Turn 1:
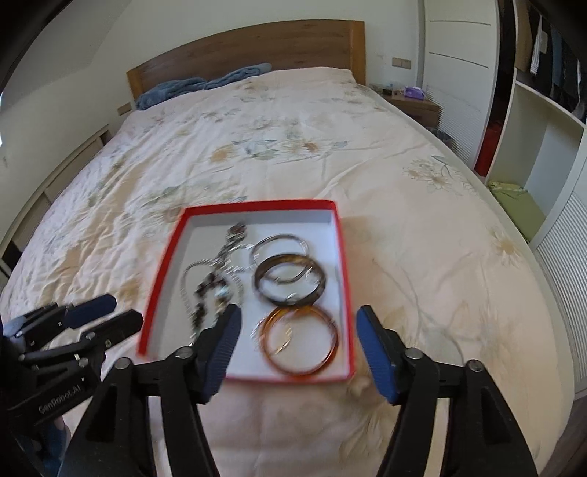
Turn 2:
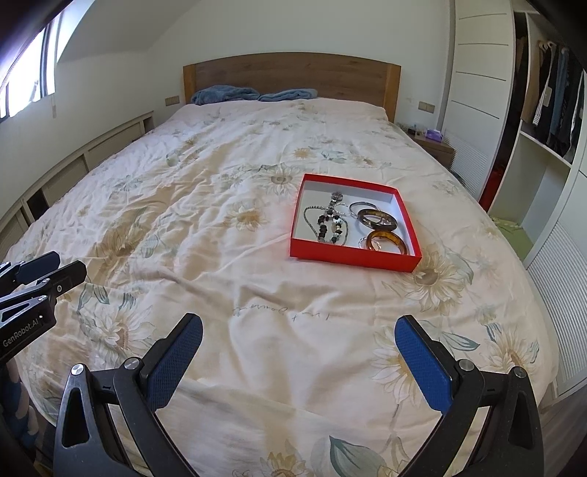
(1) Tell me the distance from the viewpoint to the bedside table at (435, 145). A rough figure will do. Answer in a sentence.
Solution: Measured from the camera, the bedside table at (435, 145) is 142cm away.
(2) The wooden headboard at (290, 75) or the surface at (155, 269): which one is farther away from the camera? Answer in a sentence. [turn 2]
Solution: Of the wooden headboard at (290, 75) and the surface at (155, 269), the one farther from the camera is the wooden headboard at (290, 75).
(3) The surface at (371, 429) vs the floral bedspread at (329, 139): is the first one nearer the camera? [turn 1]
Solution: yes
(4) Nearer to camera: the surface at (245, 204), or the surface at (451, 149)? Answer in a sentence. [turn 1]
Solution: Looking at the surface at (245, 204) and the surface at (451, 149), the camera sits closer to the surface at (245, 204).
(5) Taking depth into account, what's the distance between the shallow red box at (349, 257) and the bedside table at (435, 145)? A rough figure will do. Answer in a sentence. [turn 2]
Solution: The Euclidean distance from the shallow red box at (349, 257) to the bedside table at (435, 145) measures 171cm.
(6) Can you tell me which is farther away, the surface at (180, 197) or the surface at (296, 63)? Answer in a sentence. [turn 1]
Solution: Of the two, the surface at (180, 197) and the surface at (296, 63), the farther is the surface at (296, 63).
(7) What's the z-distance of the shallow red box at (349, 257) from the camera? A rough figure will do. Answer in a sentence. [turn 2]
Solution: The shallow red box at (349, 257) sits 33cm from the camera.
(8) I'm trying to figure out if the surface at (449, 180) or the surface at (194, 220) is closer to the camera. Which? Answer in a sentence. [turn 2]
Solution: Comparing the surface at (449, 180) and the surface at (194, 220), the smaller distance from the camera belongs to the surface at (194, 220).
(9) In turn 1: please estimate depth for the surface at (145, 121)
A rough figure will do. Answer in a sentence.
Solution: The image puts the surface at (145, 121) at a depth of 95cm.
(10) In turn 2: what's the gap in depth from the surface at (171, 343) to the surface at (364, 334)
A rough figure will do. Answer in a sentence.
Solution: The surface at (364, 334) sits deeper in the scene than the surface at (171, 343), by 17cm.
